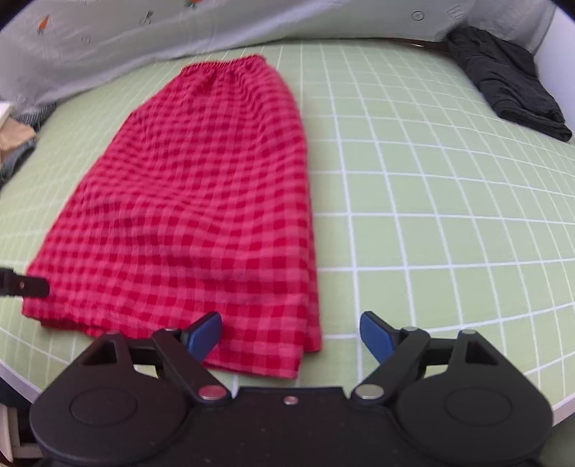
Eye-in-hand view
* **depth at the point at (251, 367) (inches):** 5.1
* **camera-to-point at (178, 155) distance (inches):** 9.5
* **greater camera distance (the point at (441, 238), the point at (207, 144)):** point at (207, 144)
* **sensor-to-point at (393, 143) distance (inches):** 9.5
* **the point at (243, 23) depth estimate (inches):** 15.5
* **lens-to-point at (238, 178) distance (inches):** 8.7
